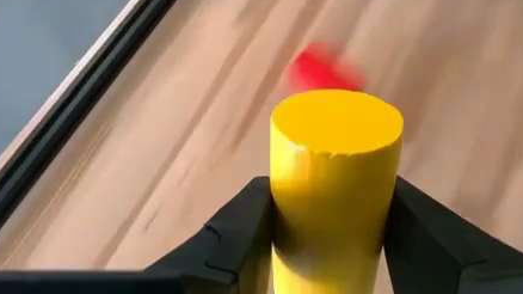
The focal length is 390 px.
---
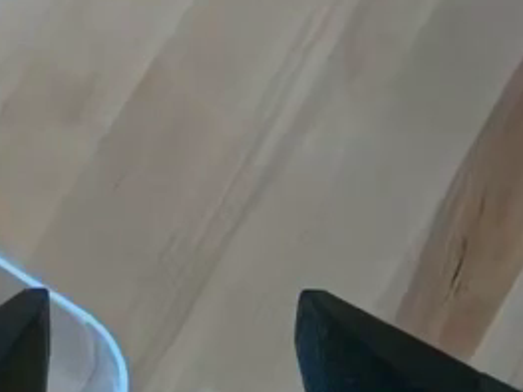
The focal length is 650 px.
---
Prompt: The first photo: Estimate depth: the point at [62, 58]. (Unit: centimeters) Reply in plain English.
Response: From where the picture was taken, the point at [62, 58] is about 146.7 centimetres away.

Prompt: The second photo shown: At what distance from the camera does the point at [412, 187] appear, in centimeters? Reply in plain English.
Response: The point at [412, 187] is at a depth of 29.5 centimetres.

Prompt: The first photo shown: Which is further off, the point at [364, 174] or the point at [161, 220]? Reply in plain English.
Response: Of the point at [364, 174] and the point at [161, 220], the camera is farther from the point at [161, 220].

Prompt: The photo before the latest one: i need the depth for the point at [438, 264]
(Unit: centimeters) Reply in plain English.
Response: The point at [438, 264] sits 6.8 centimetres from the camera.

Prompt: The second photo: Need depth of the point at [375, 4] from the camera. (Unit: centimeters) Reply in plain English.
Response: In camera coordinates, the point at [375, 4] has a depth of 30.0 centimetres.

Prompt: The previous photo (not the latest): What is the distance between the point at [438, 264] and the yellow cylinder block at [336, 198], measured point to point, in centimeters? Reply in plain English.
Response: The yellow cylinder block at [336, 198] lies at a distance from the point at [438, 264] of about 2.2 centimetres.

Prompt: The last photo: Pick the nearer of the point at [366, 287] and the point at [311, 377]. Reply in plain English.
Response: Of the two, the point at [366, 287] and the point at [311, 377], the one nearest the camera is the point at [311, 377].

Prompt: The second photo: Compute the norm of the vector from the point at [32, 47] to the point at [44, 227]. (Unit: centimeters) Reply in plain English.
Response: The vector from the point at [32, 47] to the point at [44, 227] has a length of 7.9 centimetres.

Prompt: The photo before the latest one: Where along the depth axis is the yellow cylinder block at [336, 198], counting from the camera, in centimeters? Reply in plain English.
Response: The z-distance from the camera to the yellow cylinder block at [336, 198] is 7.8 centimetres.

